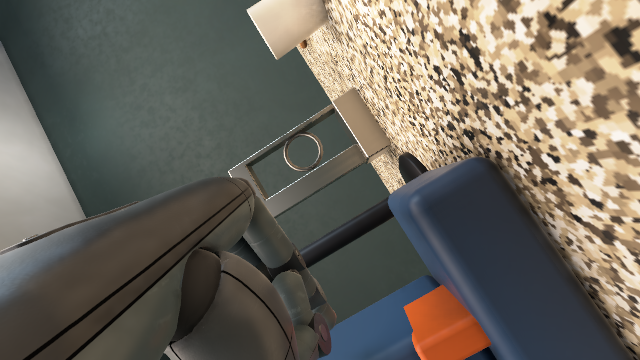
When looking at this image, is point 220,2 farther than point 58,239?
Yes

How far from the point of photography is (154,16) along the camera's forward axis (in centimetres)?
194.2

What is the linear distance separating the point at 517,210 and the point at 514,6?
0.105m

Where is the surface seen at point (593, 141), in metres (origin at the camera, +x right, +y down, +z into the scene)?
(0.096, -0.014, 0.095)

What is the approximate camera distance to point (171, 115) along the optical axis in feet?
6.178

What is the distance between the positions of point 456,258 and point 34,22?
10.616 feet

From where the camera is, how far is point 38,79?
2047 millimetres

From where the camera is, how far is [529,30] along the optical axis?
93 millimetres

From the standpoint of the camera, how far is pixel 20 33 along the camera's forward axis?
2.091 m

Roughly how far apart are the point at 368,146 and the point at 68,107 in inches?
100.99

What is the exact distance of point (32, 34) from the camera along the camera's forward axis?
6.810 ft

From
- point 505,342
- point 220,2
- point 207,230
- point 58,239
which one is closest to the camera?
point 58,239

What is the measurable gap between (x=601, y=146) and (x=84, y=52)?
2.817 meters

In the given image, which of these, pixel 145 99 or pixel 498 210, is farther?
pixel 145 99

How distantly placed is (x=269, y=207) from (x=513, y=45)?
0.350 metres

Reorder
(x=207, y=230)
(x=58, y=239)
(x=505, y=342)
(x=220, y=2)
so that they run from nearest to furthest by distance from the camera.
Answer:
1. (x=58, y=239)
2. (x=207, y=230)
3. (x=505, y=342)
4. (x=220, y=2)

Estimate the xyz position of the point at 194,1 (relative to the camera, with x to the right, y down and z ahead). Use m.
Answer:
(-0.886, -1.260, 1.906)

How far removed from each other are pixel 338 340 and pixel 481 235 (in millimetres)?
149

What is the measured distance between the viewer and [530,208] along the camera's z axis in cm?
15.5

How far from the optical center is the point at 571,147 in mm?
105

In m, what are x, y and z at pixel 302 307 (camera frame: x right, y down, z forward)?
(-0.009, 0.065, 0.137)

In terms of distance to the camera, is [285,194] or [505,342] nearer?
[505,342]

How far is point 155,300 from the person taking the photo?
0.208ft
